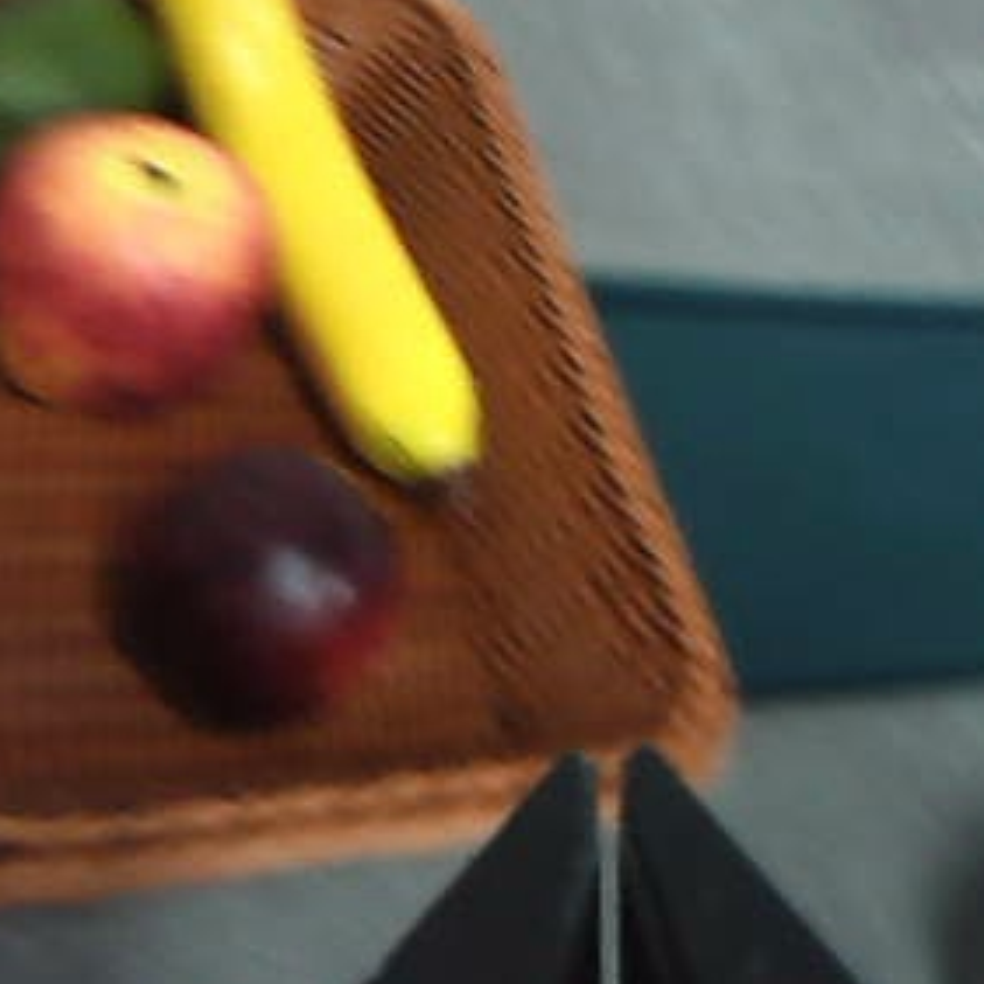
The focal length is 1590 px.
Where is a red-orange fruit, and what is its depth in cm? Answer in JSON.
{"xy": [117, 257], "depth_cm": 36.7}
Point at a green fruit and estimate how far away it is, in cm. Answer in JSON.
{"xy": [29, 78], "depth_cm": 40.9}
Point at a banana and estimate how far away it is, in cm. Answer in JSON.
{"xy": [295, 152], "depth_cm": 43.3}
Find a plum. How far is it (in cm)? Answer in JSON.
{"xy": [260, 586], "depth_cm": 33.7}
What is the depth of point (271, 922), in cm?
35.6
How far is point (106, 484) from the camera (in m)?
0.400
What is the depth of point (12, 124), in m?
0.405
